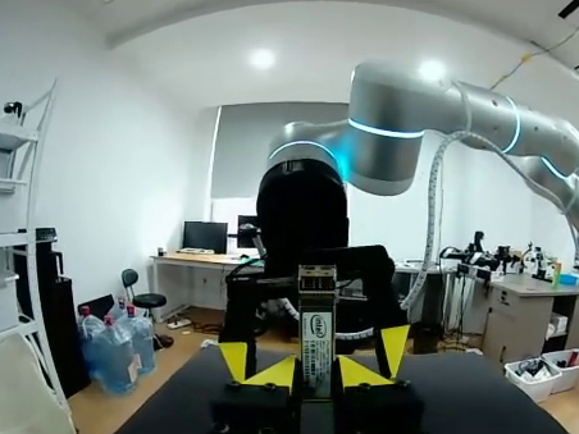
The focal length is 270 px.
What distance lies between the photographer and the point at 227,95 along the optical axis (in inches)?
115.01

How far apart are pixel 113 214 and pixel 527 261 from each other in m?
4.118

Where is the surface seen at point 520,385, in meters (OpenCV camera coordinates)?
(1.417, 0.988, 0.936)

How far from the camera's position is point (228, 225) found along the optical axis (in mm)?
3159

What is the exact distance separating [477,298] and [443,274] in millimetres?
483

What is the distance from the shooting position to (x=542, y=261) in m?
1.843

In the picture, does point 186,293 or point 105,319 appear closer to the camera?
point 105,319

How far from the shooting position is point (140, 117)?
7.510 feet

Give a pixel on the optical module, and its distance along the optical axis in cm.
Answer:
(317, 315), 9.8 cm

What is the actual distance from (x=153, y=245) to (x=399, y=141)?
2.863m

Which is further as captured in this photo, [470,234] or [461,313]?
[470,234]

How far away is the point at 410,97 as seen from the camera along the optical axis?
25.5cm

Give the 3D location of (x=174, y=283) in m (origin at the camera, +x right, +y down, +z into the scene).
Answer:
(-1.377, 0.743, 2.929)

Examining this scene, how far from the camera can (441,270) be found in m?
2.150

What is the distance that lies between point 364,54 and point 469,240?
7.213ft

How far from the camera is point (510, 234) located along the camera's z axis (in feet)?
7.736

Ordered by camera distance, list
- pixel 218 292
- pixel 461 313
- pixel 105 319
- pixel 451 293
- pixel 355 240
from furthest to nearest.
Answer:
pixel 218 292
pixel 355 240
pixel 451 293
pixel 461 313
pixel 105 319

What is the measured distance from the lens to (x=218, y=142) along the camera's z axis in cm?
328.8
